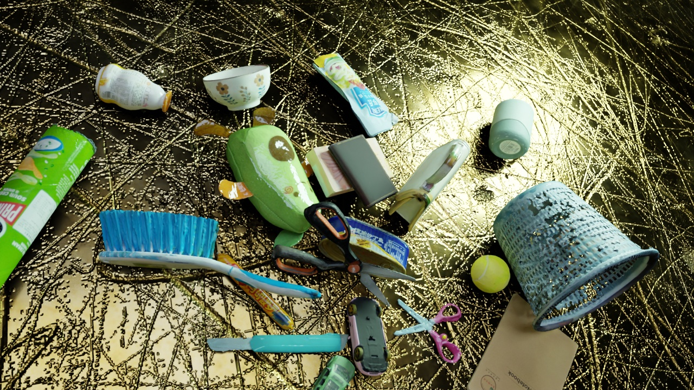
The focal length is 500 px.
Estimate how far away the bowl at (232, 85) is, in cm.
85.5
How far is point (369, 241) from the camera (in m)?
0.776
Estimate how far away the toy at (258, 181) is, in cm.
79.5
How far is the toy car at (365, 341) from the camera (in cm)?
75.4
